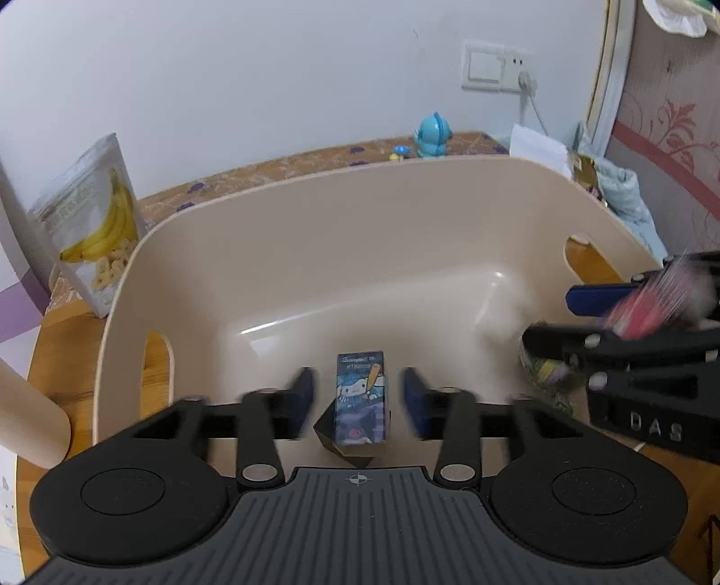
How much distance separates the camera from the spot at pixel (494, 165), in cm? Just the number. 22.3
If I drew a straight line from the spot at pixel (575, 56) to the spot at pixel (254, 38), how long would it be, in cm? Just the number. 62.5
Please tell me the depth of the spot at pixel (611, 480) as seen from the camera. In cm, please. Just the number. 4.6
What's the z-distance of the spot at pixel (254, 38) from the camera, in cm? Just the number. 33.3
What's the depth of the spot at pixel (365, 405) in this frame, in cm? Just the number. 13.3
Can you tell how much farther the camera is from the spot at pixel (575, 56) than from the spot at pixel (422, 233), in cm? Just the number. 20.3
